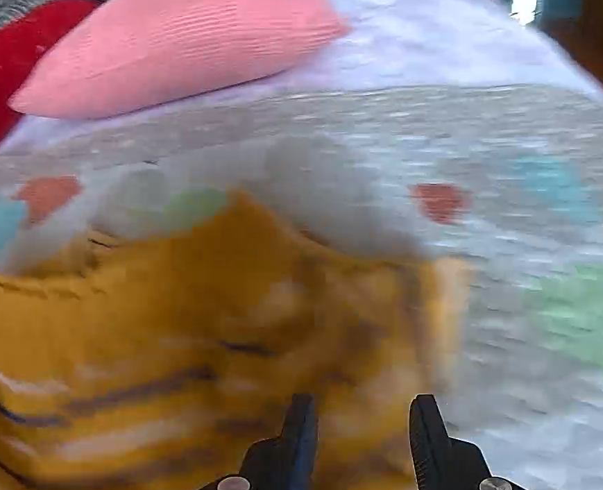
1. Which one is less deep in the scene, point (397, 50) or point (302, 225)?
Point (302, 225).
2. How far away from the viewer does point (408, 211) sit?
It's 12 inches away.
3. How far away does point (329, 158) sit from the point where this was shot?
Estimated at 15 inches.
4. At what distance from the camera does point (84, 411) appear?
About 9 inches.
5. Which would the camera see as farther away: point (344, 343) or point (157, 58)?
My answer is point (157, 58).
